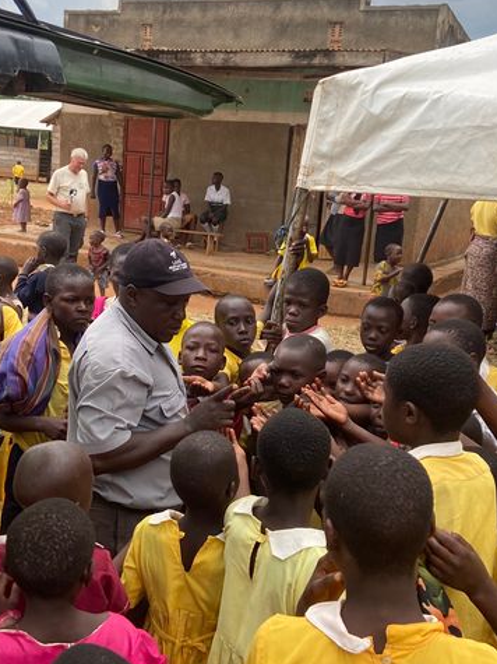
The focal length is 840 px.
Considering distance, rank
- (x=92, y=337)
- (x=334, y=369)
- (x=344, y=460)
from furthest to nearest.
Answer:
(x=334, y=369), (x=92, y=337), (x=344, y=460)

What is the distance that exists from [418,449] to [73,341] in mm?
2111

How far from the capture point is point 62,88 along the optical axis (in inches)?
92.1

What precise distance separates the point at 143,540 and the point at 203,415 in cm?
51

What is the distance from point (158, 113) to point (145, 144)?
15.6 meters

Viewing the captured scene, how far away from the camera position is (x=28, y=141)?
3669 centimetres

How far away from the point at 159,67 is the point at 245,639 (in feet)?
5.79

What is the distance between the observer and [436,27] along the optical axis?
15.0 metres

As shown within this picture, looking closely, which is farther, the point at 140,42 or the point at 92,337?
the point at 140,42

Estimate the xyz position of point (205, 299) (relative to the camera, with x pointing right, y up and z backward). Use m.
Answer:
(-0.76, 0.57, -14.81)

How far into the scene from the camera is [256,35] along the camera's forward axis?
54.5 feet

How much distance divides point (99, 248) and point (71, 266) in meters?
7.33

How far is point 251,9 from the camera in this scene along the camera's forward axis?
16603mm

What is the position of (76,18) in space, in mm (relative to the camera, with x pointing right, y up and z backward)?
(-3855, 6982, -18627)

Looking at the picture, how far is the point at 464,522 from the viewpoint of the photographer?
2.25 meters

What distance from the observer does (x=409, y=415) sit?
2.31m

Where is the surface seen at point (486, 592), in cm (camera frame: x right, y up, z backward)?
(53, -58, -193)

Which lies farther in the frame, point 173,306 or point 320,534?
point 173,306

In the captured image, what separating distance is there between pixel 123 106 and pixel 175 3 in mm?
15780

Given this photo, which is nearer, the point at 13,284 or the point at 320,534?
the point at 320,534

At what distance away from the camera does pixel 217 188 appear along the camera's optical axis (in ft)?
55.5

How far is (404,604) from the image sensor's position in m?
1.59

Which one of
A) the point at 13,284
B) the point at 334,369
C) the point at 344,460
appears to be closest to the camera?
the point at 344,460
